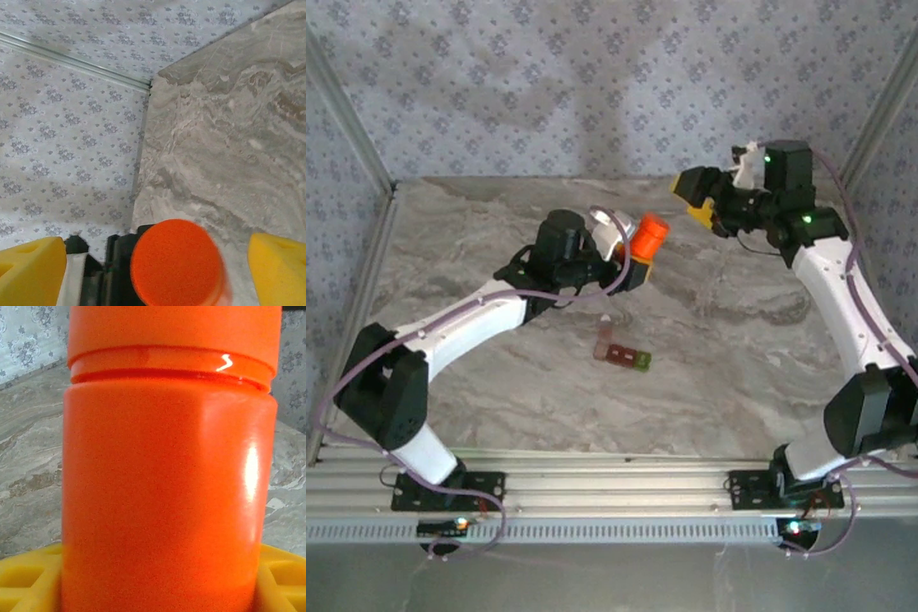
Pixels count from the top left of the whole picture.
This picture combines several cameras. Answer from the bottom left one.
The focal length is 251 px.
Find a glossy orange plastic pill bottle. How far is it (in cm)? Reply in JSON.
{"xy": [164, 484], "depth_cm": 4.8}
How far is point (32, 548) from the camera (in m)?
0.293
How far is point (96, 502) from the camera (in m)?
0.052
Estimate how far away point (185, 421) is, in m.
0.047
